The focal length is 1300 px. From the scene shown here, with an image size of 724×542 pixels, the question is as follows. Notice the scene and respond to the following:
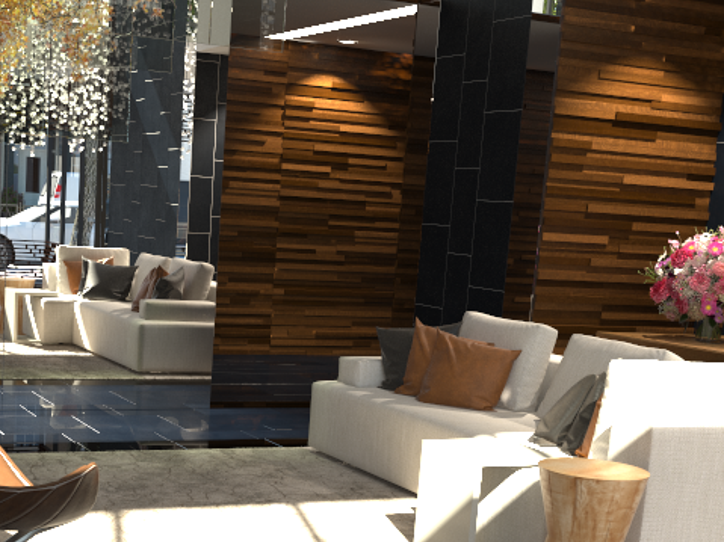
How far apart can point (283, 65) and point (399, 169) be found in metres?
1.51

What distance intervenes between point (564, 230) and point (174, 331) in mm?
2549

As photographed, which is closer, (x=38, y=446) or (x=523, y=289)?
(x=38, y=446)

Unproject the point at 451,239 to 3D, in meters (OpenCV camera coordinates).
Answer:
(0.59, -0.20, 8.99)

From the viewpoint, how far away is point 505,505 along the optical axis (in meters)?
5.17

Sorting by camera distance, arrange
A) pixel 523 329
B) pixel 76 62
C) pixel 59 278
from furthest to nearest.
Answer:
pixel 59 278 > pixel 76 62 > pixel 523 329

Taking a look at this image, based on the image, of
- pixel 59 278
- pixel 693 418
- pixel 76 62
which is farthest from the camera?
pixel 59 278

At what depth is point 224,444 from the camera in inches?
291

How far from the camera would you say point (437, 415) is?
6.29 metres

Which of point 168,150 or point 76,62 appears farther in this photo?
point 168,150

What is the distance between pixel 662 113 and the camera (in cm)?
849

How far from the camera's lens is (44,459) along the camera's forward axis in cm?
655

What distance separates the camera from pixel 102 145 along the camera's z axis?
8182 mm

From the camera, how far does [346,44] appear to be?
12.0 m

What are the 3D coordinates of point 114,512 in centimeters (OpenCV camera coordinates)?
(-108, 105, 555)

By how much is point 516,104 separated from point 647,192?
100 centimetres

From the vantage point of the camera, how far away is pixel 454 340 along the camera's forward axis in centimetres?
677

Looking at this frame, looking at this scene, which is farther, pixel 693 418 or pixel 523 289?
pixel 523 289

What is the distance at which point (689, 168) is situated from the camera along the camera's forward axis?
860 cm

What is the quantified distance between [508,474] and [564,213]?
3.30 m

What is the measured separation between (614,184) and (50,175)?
11.4 ft

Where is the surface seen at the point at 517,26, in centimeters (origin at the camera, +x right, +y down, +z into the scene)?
(94, -148, 846)

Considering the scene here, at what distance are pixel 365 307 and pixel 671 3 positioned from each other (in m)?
4.88
